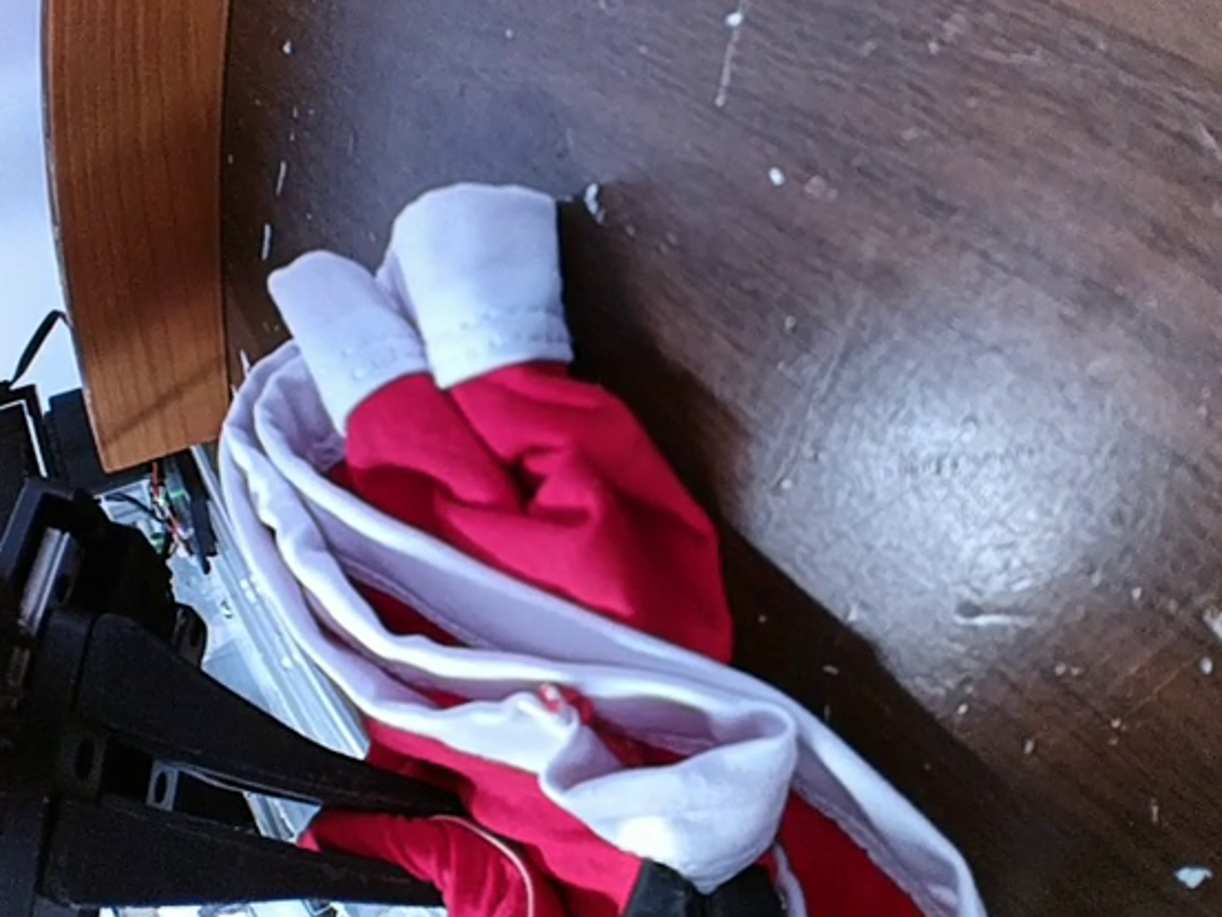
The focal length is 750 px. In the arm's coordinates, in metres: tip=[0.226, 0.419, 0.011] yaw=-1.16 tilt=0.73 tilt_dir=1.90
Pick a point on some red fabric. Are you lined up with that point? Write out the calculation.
Red fabric: at (518, 465)
Where the gripper would land if lowered straight down: (725, 818)
Gap right in the image ≈ -0.017 m
Gap up in the image ≈ 0.053 m
Image right, in the arm's axes = (cos(yaw), sin(yaw)) = (cos(-1.16), sin(-1.16)) = (0.399, -0.917)
Image up, in the arm's axes = (-sin(yaw), cos(yaw)) = (0.917, 0.399)
Move = gap right · image right + gap up · image up = -0.017 · (0.399, -0.917) + 0.053 · (0.917, 0.399) = (0.042, 0.037) m
New position = tip + move = (0.226, 0.419) + (0.042, 0.037) = (0.268, 0.456) m
Length of the move = √(0.042² + 0.037²) = 0.056 m
Lined up (within 0.02 m)? 0.056 ≥ 0.02, so no
